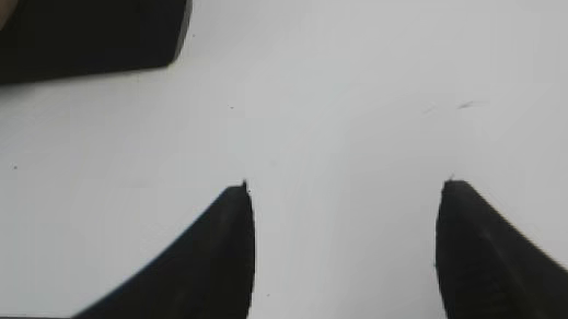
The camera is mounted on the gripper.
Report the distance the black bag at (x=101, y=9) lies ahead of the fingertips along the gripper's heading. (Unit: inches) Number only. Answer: 10.3
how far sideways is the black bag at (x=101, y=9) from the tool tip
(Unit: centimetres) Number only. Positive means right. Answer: -15.8
